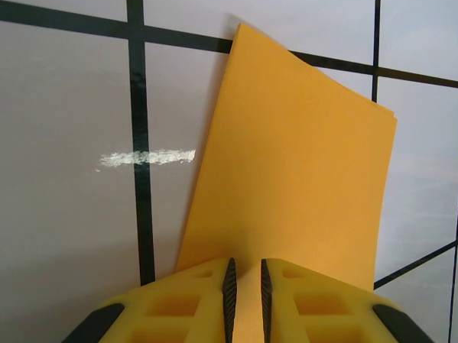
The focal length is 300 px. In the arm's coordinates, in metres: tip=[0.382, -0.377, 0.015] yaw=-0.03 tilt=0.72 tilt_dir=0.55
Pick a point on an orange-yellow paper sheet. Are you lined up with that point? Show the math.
Orange-yellow paper sheet: pixel (289, 189)
Where the gripper would land if lowered vertically: (240, 267)
Gap right in the picture ~ 0.020 m
Gap up in the picture ~ 0.024 m
Picture right, in the arm's axes = (cos(yaw), sin(yaw)) = (cos(-0.03), sin(-0.03)) = (1.000, -0.030)
Picture up, in the arm's axes = (-sin(yaw), cos(yaw)) = (0.030, 1.000)
Move = gap right * picture right + gap up * picture up = 0.020 * (1.000, -0.030) + 0.024 * (0.030, 1.000) = (0.021, 0.023) m
Goal = tip + move = (0.382, -0.377) + (0.021, 0.023) = (0.403, -0.354) m
Distance to move = sqrt(0.021**2 + 0.023**2) = 0.031 m
Lined up (within 0.02 m)? 0.031 >= 0.02, so no
